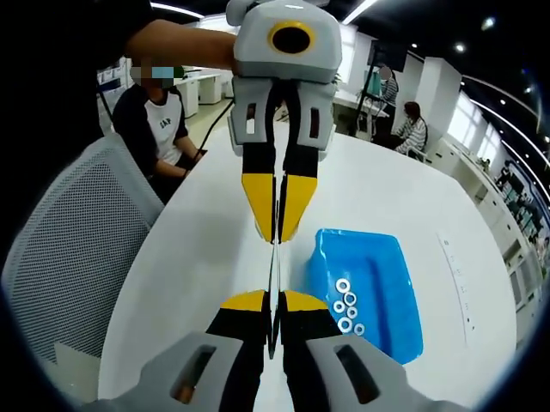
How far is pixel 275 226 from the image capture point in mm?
124

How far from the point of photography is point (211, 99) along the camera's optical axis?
10.596ft

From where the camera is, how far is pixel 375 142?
189.4 cm

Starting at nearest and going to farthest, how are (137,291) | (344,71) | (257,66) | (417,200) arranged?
(257,66) → (137,291) → (417,200) → (344,71)

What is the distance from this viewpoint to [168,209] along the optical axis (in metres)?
0.264

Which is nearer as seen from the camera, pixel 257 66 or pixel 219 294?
pixel 257 66

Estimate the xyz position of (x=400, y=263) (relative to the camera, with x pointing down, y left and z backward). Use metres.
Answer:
(0.069, -0.159, -0.188)

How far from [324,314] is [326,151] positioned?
0.346 ft

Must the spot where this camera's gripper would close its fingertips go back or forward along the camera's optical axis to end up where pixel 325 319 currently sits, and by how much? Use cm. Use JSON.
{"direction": "back", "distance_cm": 5.6}

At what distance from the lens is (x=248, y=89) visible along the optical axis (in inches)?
4.57

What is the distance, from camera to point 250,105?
0.390 ft

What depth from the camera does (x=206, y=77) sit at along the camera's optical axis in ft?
8.977

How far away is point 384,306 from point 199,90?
14.107 ft

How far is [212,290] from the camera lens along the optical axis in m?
0.188

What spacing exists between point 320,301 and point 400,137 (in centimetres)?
231.5

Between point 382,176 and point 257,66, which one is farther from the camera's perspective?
point 382,176

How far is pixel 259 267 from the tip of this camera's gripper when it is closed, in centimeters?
9.9

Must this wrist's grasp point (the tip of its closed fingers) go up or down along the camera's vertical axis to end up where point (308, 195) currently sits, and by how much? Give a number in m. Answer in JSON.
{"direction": "up", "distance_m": 0.071}

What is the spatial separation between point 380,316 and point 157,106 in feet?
2.849

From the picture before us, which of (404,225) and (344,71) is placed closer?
(404,225)

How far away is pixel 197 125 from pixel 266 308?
294.9 centimetres

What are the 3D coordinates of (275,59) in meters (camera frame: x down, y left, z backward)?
(-0.104, 0.001, -0.094)

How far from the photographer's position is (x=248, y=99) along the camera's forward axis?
0.117 metres

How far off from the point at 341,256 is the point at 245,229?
0.464 feet

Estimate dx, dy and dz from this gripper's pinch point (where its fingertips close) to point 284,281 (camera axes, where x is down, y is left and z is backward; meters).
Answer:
(0.026, -0.005, -0.084)

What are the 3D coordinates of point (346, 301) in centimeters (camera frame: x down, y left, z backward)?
(11.4, -8.6, -19.2)

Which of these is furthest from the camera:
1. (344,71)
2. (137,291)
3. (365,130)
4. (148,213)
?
(344,71)
